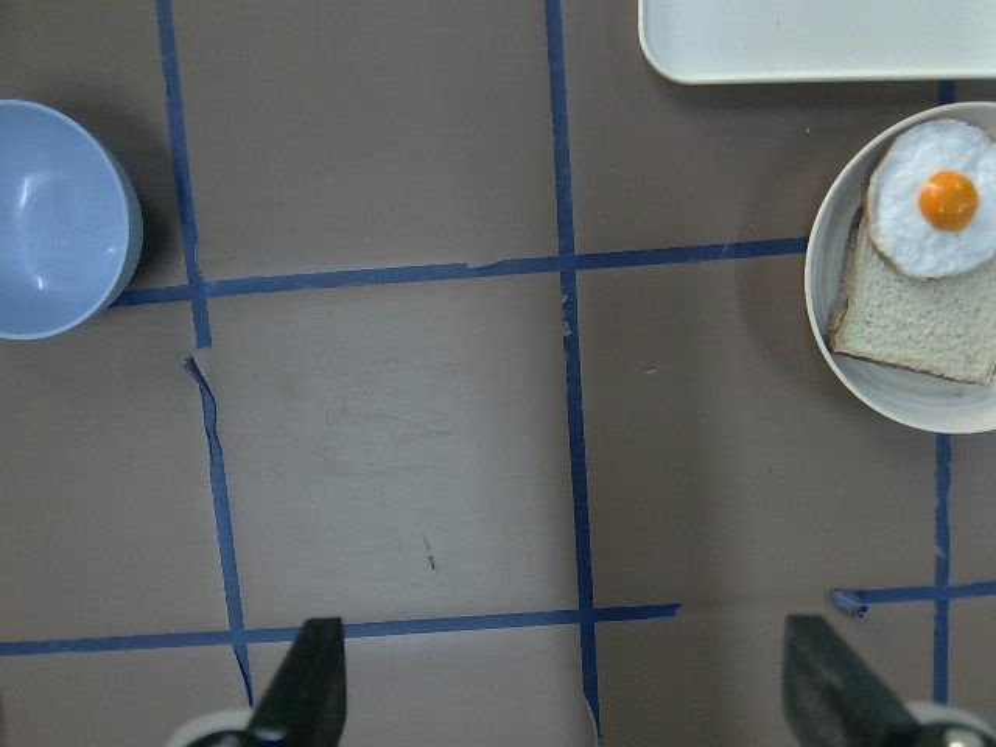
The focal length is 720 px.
- A curtain is lowered over the photo from its top edge. Which of the fried egg located at (931, 187) or the bread located at (897, 319) gets covered first?
- The fried egg
- Looking at this photo's reflection in a mirror, which side of the picture is the bread located at (897, 319) on, right or left?
- Left
- If only the fried egg located at (931, 187) can be moved, which way, left or right, should it go in the camera image to line up with the gripper?
- Left
- After a left-right mirror of this image, would the bread located at (897, 319) sit in the right or left half?
- Left
